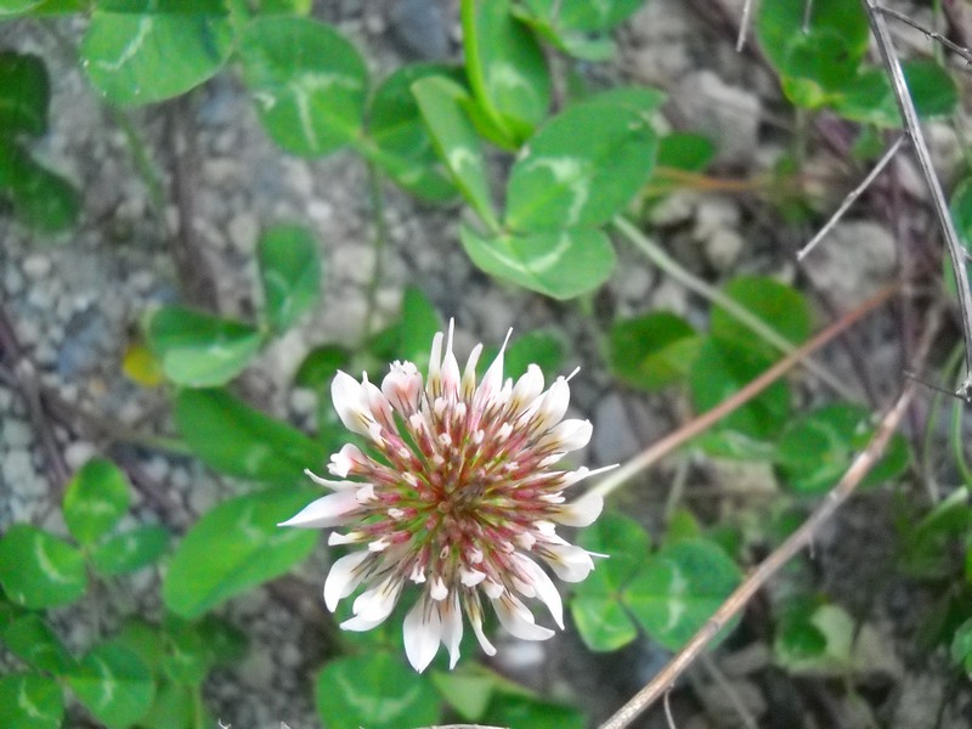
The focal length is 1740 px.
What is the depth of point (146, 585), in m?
0.150
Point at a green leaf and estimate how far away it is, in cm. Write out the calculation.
Location: (236, 549)
Edges: (163, 600), (316, 495)
Apparent span = √((316 − 163)² + (600 − 495)²) = 186 px
Actual span ≈ 1.5 cm
Distance from the camera = focal length × actual span / apparent span = 1740 × 1.5 / 186 = 14.0 cm
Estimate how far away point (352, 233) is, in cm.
16.6
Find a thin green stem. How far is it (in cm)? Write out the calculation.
Location: (725, 304)
Edges: (614, 221), (857, 399)
Apparent span = √((857 − 614)² + (399 − 221)²) = 301 px
Actual span ≈ 2.8 cm
Distance from the camera = focal length × actual span / apparent span = 1740 × 2.8 / 301 = 16.2 cm
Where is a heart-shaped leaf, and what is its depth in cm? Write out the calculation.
Location: (546, 259)
Edges: (465, 250), (614, 266)
Apparent span = √((614 − 465)² + (266 − 250)²) = 150 px
Actual span ≈ 1.2 cm
Distance from the camera = focal length × actual span / apparent span = 1740 × 1.2 / 150 = 13.9 cm
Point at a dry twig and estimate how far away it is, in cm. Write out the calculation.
Location: (851, 199)
Edges: (798, 260), (903, 137)
Apparent span = √((903 − 798)² + (260 − 137)²) = 162 px
Actual span ≈ 1.2 cm
Distance from the camera = focal length × actual span / apparent span = 1740 × 1.2 / 162 = 12.9 cm
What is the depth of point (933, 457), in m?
0.161
